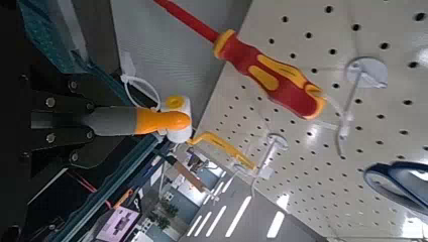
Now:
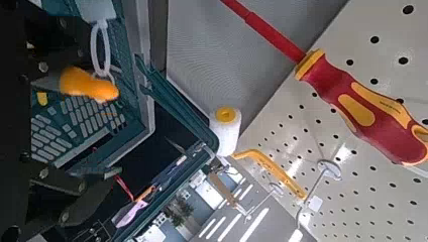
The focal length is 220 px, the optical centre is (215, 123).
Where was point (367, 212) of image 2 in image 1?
[314, 174]
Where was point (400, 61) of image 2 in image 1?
[306, 35]
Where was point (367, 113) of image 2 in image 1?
[272, 79]
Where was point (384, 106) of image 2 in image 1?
[283, 72]
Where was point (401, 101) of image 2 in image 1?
[314, 70]
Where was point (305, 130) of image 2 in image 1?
[251, 108]
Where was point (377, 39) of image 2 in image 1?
[286, 19]
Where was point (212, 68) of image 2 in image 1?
[164, 61]
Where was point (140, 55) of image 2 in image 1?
[77, 52]
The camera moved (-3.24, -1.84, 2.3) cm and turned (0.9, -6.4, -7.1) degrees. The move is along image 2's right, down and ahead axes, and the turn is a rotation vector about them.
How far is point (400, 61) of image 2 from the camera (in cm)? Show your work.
In image 1: (306, 35)
Lens distortion: small
With the camera's turn undone = (306, 35) rotated by (-0.9, 6.4, 7.1) degrees = (346, 48)
Disparity in x = 346 - 400 = -54 px
Pixels from centre = 346 - 215 = 131 px
Depth = (focal length × move right - pixels from centre × move ahead) / disparity = (220 × (-3.24) - 131 × 2.3) / (-54) = (-712.8 - 301.3) / (-54) = -1014.1 / (-54) = 18.8 cm
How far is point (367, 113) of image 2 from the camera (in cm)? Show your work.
In image 1: (272, 79)
Lens distortion: small
With the camera's turn undone = (272, 79) rotated by (-0.9, 6.4, 7.1) degrees = (304, 90)
Disparity in x = 304 - 367 = -63 px
Pixels from centre = 304 - 215 = 89 px
Depth = (focal length × move right - pixels from centre × move ahead) / disparity = (220 × (-3.24) - 89 × 2.3) / (-63) = (-712.8 - 204.7) / (-63) = -917.5 / (-63) = 14.6 cm
